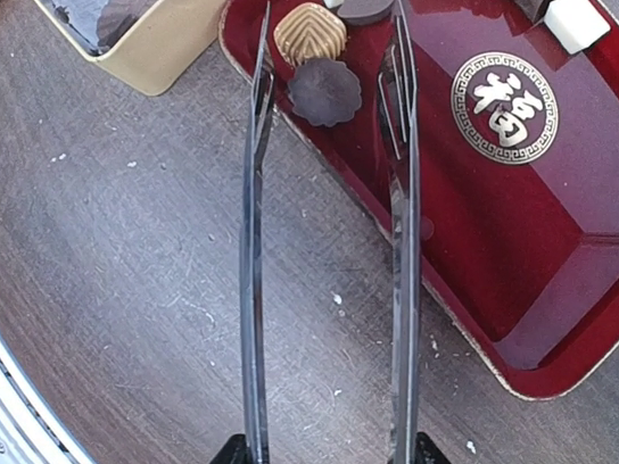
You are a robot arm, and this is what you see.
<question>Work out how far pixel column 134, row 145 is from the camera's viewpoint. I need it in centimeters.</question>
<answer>The depth is 17.9 centimeters.</answer>
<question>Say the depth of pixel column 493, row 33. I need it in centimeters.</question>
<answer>Depth: 15.6 centimeters.</answer>
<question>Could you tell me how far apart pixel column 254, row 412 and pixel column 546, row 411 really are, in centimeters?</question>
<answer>Somewhere around 16.3 centimeters.</answer>
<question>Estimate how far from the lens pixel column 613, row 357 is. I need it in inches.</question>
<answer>6.0 inches.</answer>
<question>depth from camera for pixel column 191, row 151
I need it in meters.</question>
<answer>About 0.176 meters.</answer>
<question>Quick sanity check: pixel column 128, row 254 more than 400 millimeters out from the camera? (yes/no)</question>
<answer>no</answer>
